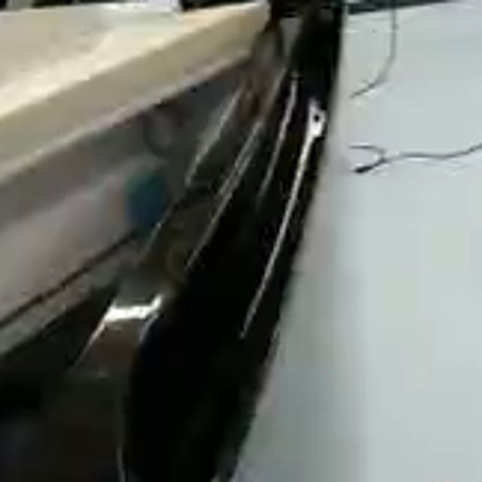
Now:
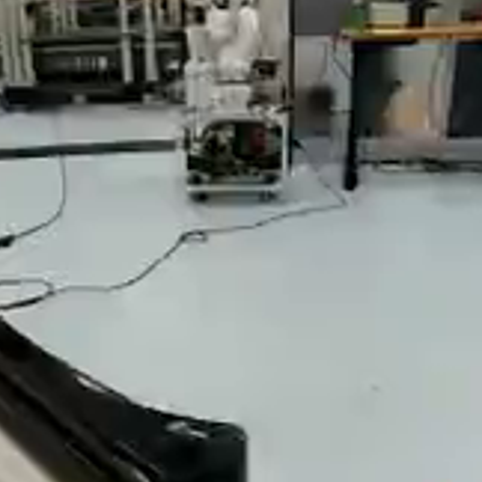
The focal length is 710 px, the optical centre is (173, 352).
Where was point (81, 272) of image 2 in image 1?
[415, 138]
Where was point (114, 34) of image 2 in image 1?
out of view
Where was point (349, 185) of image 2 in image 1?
out of view
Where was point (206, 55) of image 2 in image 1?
out of view
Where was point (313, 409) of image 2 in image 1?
out of view
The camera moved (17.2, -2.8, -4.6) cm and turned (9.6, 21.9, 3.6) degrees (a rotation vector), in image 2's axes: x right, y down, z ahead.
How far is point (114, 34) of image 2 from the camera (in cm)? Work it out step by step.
Match in image 1: out of view, so can't triangulate
Depth ≈ 679.6 cm
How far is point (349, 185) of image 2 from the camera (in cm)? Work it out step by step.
Match in image 1: out of view, so can't triangulate
Depth ≈ 370.1 cm
